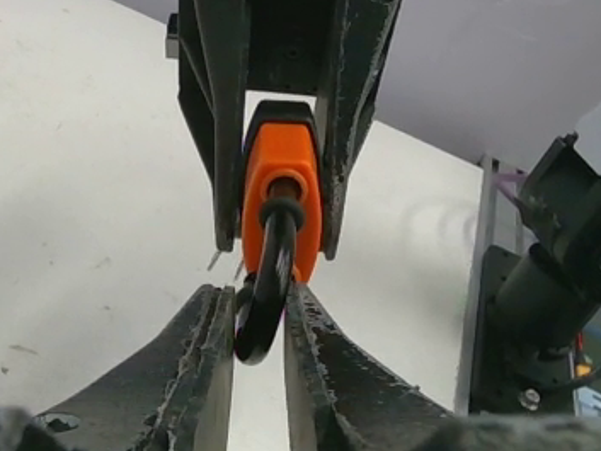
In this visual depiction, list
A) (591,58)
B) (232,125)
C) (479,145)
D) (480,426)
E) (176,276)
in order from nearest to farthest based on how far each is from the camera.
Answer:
1. (480,426)
2. (232,125)
3. (176,276)
4. (591,58)
5. (479,145)

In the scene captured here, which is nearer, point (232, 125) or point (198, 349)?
point (198, 349)

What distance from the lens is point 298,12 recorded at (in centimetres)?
22.5

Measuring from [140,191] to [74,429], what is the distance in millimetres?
430

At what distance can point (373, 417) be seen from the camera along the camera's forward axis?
0.252 feet

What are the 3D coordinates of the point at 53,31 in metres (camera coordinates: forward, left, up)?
(0.642, 0.244, 0.192)

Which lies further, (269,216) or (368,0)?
(368,0)

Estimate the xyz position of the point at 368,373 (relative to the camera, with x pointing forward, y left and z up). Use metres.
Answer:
(0.094, -0.009, -0.021)

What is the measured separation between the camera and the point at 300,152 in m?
0.172

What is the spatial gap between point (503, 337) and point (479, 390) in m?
0.066

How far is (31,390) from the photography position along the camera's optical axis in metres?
0.322

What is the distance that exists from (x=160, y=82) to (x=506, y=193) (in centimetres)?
36.9

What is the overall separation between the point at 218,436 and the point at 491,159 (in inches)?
27.85

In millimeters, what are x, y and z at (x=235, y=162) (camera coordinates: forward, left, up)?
(193, 19, 18)

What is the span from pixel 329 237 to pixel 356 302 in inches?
11.08

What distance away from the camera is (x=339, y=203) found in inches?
7.83

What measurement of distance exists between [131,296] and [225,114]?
0.763ft

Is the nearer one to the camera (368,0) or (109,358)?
(368,0)

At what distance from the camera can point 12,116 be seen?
50.3 cm

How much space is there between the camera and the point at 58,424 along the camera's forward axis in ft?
0.232

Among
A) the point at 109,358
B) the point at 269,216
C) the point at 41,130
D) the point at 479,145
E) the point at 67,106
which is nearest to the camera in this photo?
the point at 269,216

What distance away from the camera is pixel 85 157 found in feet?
1.622

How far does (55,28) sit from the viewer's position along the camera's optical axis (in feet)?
2.133
